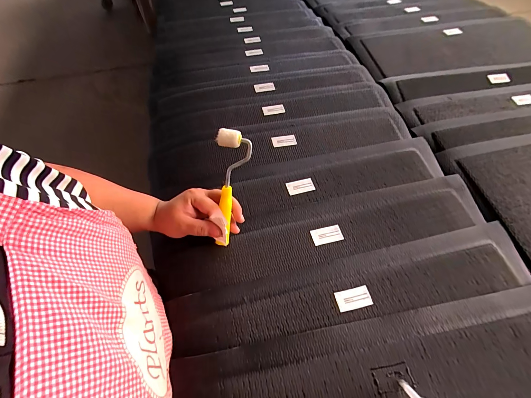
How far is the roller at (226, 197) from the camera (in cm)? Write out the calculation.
Edges: (226, 128), (226, 245)
True size ~ 17.3 cm
Apparent size = 245 - 128 = 117 px
Focal length ~ 260 px
Distance = focal length * true size / apparent size = 260 * 17.3 / 117 = 38.4 cm
